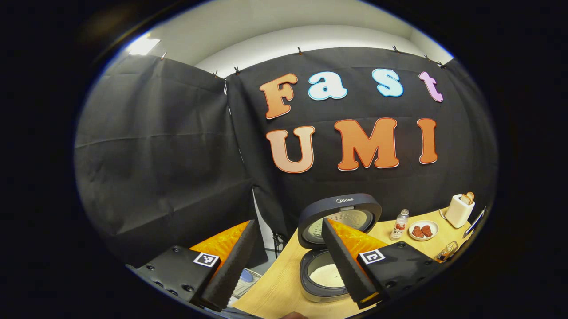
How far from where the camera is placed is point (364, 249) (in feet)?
0.241

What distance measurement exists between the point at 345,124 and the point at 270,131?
0.494 metres

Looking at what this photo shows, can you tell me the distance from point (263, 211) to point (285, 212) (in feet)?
0.625

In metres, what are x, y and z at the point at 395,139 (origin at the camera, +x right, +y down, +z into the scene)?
(0.603, -0.128, 0.596)

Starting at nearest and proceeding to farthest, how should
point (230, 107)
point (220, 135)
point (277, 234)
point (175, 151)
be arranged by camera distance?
point (175, 151) → point (220, 135) → point (230, 107) → point (277, 234)

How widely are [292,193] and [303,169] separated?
0.231 meters

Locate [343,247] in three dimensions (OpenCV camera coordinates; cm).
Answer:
(4.4, 7.6, 8.2)

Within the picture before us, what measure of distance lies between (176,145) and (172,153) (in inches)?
2.06

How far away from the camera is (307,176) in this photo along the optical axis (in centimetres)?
88.9

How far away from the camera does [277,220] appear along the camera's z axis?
1151mm

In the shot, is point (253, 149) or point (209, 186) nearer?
point (209, 186)

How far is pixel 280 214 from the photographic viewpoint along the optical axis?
1.172 metres

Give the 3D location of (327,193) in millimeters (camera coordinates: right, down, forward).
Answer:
(268, 239, 842)

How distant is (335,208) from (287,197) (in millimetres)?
793

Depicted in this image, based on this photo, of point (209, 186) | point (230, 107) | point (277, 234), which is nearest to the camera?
point (209, 186)

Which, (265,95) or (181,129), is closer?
(181,129)

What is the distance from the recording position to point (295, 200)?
0.987m

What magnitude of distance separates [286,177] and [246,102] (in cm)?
74.3

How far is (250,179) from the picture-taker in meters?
1.103

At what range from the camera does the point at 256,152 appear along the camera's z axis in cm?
106.8

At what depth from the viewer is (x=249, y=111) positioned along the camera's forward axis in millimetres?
1047

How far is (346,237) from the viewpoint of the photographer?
9.8 cm

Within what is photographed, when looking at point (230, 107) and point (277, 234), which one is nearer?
point (230, 107)
